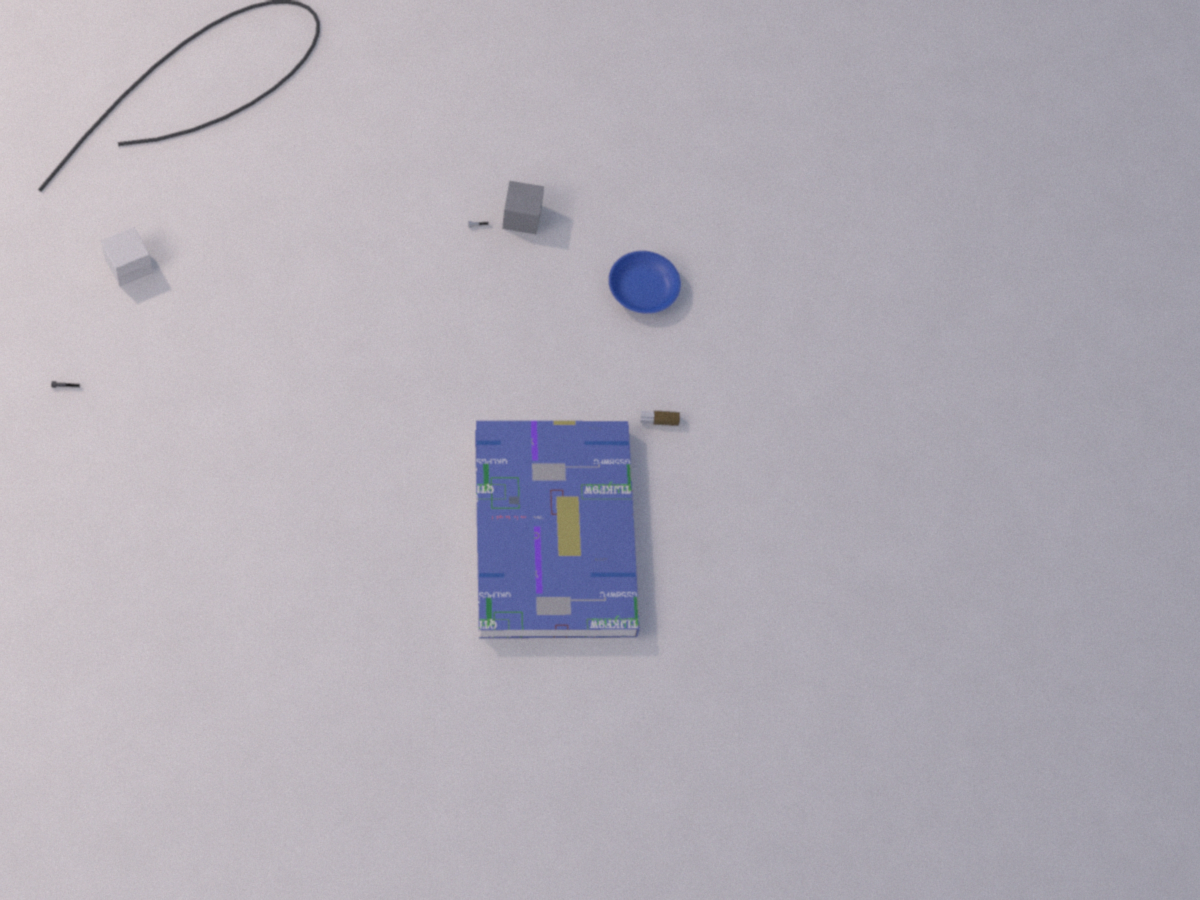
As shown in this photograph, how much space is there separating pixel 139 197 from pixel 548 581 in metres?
0.67

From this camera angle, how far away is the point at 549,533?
2.39m

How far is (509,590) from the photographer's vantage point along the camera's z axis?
7.719 feet

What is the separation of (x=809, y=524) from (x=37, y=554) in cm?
83.5

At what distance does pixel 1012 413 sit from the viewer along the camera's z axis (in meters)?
2.53

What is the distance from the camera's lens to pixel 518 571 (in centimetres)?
236.3

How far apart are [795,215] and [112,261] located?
2.608 ft

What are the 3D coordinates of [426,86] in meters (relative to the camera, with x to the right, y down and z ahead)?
(-0.209, -0.437, 2.659)

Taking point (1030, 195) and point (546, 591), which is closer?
point (546, 591)

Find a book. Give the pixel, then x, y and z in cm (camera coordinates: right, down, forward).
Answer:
(555, 530), at (-4.8, 8.7, 238.9)

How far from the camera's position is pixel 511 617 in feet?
7.67

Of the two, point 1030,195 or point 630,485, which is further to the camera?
point 1030,195

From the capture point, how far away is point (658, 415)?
2.48m

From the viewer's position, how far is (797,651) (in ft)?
7.80

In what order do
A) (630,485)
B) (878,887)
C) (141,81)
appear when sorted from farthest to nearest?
(141,81)
(630,485)
(878,887)

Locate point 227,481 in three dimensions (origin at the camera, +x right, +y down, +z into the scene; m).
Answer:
(-0.405, 0.034, 2.406)

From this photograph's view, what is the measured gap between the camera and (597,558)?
237.9cm

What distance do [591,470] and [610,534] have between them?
7.9 cm

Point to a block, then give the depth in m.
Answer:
(523, 207), 2.547 m
